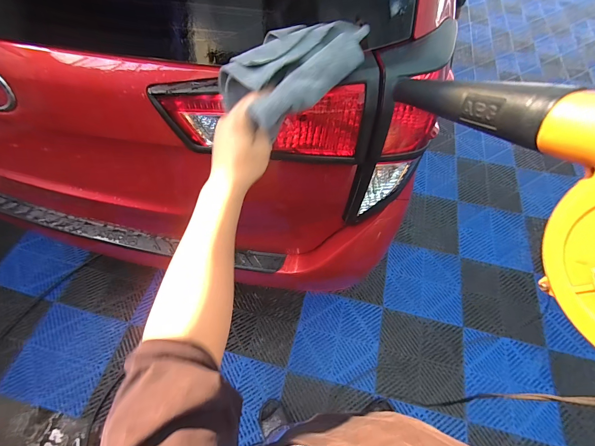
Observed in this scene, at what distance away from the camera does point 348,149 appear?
1.712 ft

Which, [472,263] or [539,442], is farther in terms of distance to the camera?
[472,263]

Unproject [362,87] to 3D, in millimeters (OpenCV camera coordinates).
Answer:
(100, -208, 446)

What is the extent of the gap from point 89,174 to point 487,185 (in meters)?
2.264

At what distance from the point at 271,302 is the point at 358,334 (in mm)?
460

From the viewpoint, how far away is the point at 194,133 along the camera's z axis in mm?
512

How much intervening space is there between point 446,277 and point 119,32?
191.0 centimetres

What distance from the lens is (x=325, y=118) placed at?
0.501 meters

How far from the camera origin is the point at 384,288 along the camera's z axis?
1553 millimetres

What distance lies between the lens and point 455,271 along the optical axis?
163.8 centimetres

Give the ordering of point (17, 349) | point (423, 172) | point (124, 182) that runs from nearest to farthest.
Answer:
point (124, 182)
point (17, 349)
point (423, 172)

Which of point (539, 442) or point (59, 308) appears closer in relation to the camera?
point (539, 442)

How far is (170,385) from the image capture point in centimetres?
25.3

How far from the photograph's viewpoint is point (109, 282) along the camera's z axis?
1.693m

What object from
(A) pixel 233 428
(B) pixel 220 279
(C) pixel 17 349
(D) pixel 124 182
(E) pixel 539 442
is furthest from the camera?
(C) pixel 17 349

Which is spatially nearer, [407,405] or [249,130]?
[249,130]

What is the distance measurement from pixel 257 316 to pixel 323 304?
341 millimetres

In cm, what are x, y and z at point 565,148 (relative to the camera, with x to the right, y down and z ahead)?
(18.3, -5.1, 19.8)

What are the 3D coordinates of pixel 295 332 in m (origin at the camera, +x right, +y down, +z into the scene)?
(-0.008, 0.539, 1.430)

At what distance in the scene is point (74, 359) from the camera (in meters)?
1.516

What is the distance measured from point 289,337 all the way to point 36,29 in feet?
5.089

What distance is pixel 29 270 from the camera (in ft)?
5.112

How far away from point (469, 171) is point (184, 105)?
216.5cm
